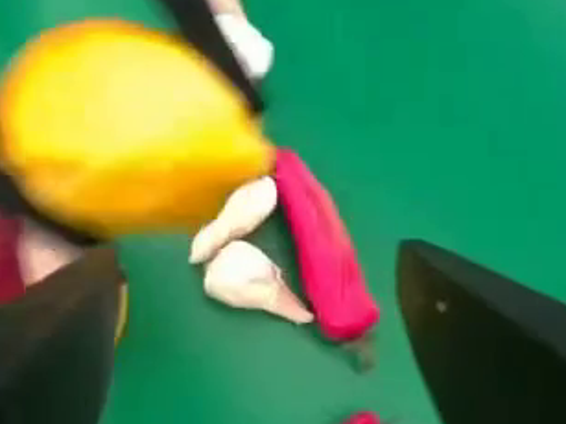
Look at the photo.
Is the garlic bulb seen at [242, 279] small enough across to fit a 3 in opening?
Yep.
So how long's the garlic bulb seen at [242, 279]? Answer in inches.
2.7
